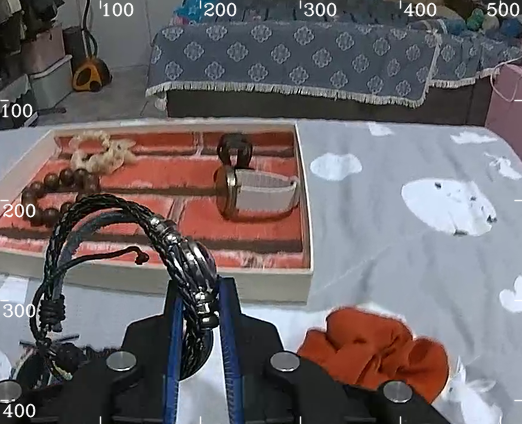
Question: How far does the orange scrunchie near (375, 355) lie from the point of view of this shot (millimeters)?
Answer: ~185 millimetres

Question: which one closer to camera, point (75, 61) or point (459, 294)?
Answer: Point (459, 294)

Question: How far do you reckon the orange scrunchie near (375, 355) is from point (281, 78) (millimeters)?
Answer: ~1484 millimetres

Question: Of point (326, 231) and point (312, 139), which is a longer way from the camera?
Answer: Point (312, 139)

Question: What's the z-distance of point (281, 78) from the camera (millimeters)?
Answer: ~1518 millimetres

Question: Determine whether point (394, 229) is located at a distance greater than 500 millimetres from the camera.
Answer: No

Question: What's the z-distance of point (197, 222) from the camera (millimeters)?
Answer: ~344 millimetres

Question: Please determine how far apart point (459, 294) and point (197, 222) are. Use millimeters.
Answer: ~245 millimetres

